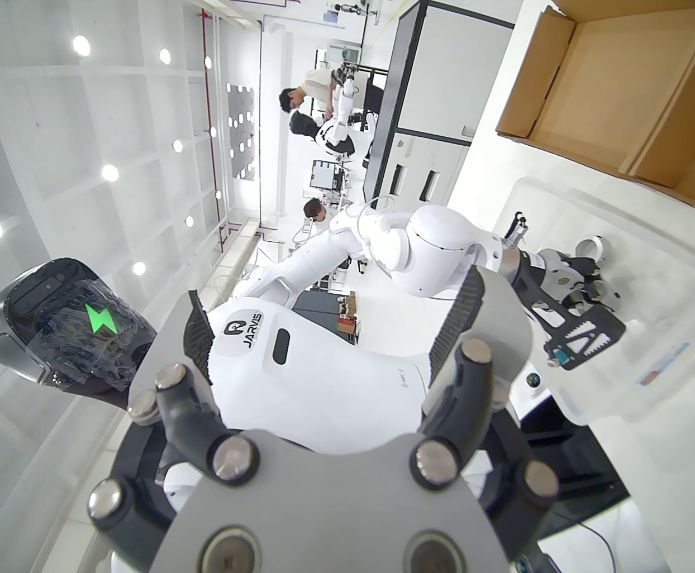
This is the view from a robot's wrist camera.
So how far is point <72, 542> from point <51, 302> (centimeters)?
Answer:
approx 513.2 centimeters
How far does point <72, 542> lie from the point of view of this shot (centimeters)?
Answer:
The depth is 289.6 centimeters.
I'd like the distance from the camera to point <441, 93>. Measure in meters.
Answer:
Estimated at 0.875 meters.
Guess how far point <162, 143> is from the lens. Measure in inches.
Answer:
164.1 inches.
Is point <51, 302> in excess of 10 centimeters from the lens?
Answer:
yes
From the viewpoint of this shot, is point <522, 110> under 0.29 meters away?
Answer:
no
